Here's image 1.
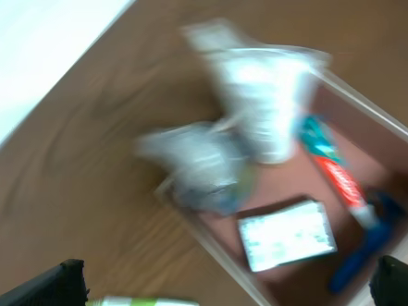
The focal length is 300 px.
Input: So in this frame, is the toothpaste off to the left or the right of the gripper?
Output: right
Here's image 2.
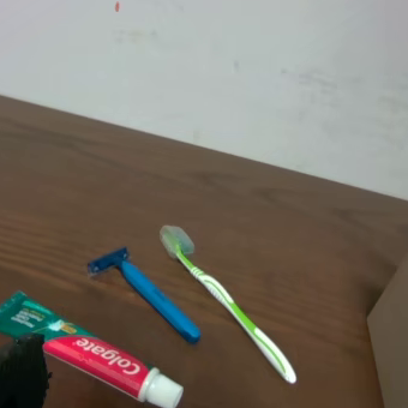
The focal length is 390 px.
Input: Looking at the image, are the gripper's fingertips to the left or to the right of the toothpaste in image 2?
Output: right
